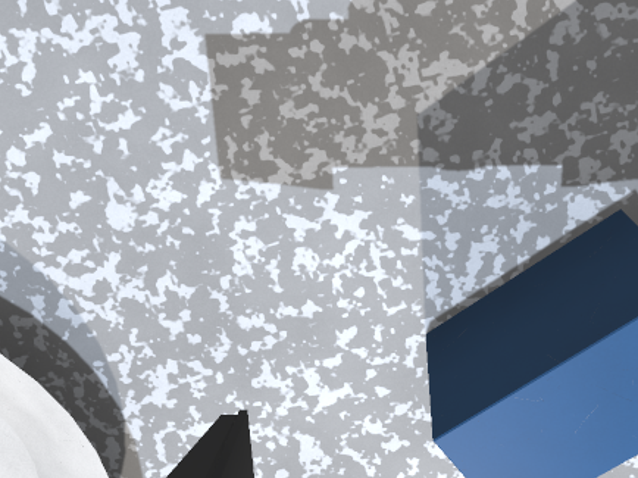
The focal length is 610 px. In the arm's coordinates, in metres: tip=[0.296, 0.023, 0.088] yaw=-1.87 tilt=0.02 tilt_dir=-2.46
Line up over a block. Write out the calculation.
Block: pixel (576, 368)
Going straight down, the gripper lands at: (435, 205)
Gap right in the picture ≈ 0.036 m
Gap up in the picture ≈ -0.026 m
Picture right, in the arm's axes = (cos(yaw), sin(yaw)) = (cos(-1.87), sin(-1.87)) = (-0.295, -0.956)
Picture up, in the arm's axes = (-sin(yaw), cos(yaw)) = (0.956, -0.295)
Move = gap right · picture right + gap up · picture up = 0.036 · (-0.295, -0.956) + (-0.026) · (0.956, -0.295) = (-0.035, -0.027) m
New position = tip + move = (0.296, 0.023) + (-0.035, -0.027) = (0.261, -0.004) m
Distance to move = √((-0.035)² + (-0.027)²) = 0.044 m
Lined up before moving (within 0.02 m)? 0.044 ≥ 0.02, so no
